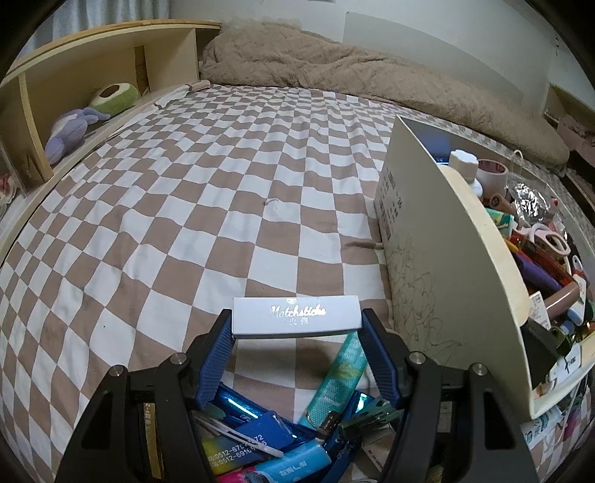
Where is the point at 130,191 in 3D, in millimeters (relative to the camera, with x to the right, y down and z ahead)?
(-214, -83, 232)

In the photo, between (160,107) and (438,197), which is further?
(160,107)

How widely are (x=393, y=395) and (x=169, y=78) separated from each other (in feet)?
3.53

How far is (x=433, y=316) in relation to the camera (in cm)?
11.3

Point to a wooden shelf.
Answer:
(86,86)

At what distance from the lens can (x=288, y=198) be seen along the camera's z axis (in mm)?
258

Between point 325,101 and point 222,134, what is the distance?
1.205 feet

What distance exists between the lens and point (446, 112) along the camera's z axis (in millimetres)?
611

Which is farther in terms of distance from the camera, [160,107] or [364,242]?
[160,107]

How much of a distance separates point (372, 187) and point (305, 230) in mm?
133

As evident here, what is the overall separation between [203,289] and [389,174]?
0.678 feet

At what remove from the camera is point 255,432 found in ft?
0.30

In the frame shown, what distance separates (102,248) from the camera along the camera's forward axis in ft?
0.56

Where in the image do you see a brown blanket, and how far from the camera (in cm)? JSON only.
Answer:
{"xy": [353, 70], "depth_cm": 61.6}

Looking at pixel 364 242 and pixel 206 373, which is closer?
pixel 206 373

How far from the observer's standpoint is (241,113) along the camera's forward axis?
0.43 m

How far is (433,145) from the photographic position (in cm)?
20.2

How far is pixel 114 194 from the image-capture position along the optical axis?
226mm

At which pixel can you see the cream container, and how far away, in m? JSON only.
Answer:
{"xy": [457, 253], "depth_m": 0.096}

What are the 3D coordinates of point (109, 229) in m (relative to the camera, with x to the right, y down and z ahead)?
(-0.202, -0.027, 0.188)

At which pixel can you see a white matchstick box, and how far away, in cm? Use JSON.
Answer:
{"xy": [296, 316], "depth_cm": 10.4}
